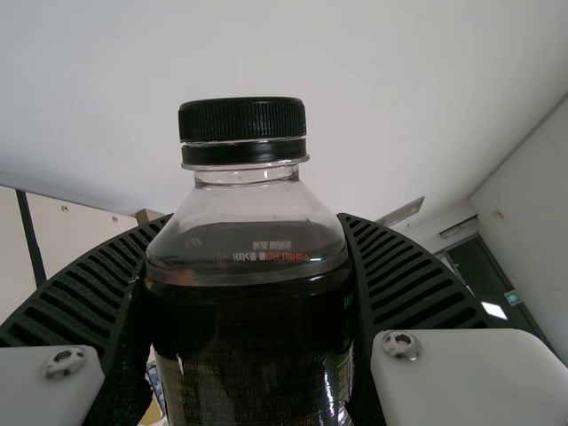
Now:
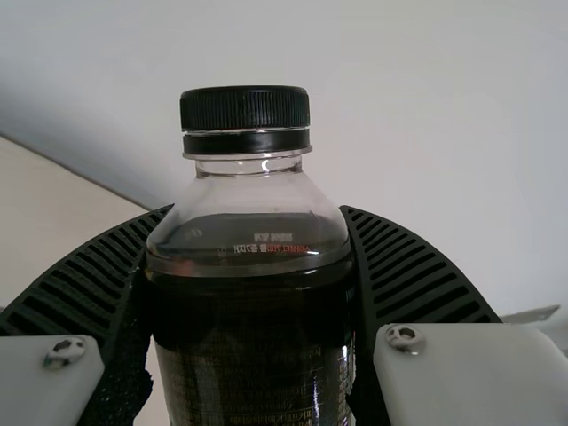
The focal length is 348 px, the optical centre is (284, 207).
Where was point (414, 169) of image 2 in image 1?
[210, 43]
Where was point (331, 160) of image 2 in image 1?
[101, 38]
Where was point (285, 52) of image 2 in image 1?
out of view
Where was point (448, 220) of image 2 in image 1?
hidden
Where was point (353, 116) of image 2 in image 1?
out of view
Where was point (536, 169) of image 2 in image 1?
[339, 30]
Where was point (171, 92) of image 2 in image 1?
out of view
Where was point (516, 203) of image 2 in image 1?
[335, 74]
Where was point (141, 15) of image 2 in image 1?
out of view
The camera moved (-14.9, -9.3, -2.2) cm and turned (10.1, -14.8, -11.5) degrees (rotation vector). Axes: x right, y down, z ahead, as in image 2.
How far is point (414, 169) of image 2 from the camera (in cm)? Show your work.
Match in image 1: (210, 43)
Lens distortion: small
Without the rotation = (210, 43) rotated by (-10.1, 14.8, 11.5) degrees = (328, 112)
Shift in x = 328 − 414 = -86 px
Pixels from centre = 328 − 284 = 44 px
Depth = (focal length × move right − pixels from centre × move ahead) ÷ shift = (348 × (-14.9) − 44 × (-2.2)) ÷ (-86) = (-5185.2 − (-96.8)) ÷ (-86) = -5088.4 ÷ (-86) = 59.2 cm
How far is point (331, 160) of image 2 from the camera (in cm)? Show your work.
Match in image 1: (101, 38)
Lens distortion: small
Without the rotation = (101, 38) rotated by (-10.1, 14.8, 11.5) degrees = (237, 99)
Shift in x = 237 − 331 = -94 px
Pixels from centre = 237 − 284 = -47 px
Depth = (focal length × move right − pixels from centre × move ahead) ÷ shift = (348 × (-14.9) − (-47) × (-2.2)) ÷ (-94) = (-5185.2 − 103.4) ÷ (-94) = -5288.6 ÷ (-94) = 56.3 cm
